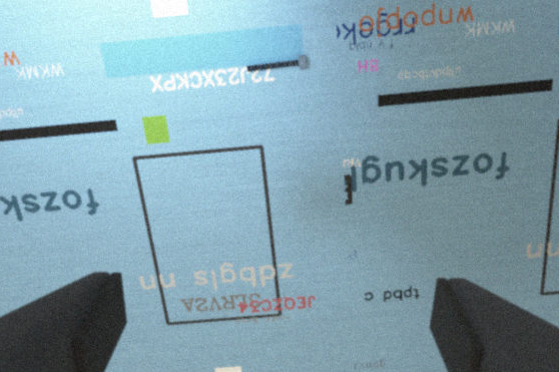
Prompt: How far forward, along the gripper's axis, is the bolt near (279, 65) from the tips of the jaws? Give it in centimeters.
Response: Close to 19 cm.

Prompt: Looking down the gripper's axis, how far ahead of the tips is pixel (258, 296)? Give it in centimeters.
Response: Something like 19 cm.

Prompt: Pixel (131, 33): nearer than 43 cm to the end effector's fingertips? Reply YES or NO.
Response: YES.

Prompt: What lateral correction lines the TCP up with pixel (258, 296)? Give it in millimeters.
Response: Best guess: 15 mm to the left.

